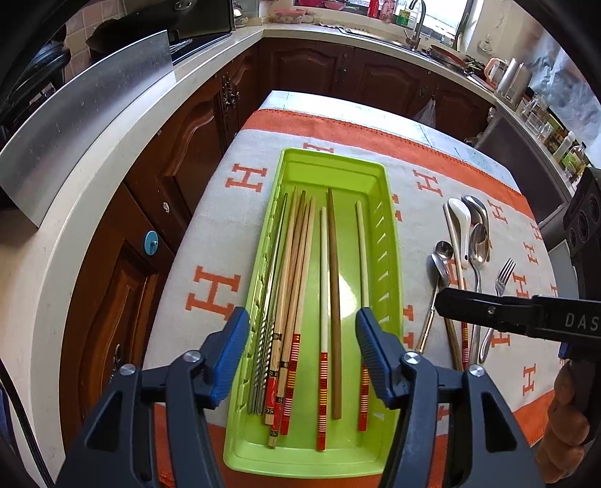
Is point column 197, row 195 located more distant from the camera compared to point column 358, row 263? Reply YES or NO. YES
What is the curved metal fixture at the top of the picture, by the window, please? A kitchen faucet.
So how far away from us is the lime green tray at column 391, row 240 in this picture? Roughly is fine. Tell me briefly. 0.20 m.
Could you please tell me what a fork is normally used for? A fork is normally used for picking up and eating food.
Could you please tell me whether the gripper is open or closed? It is open.
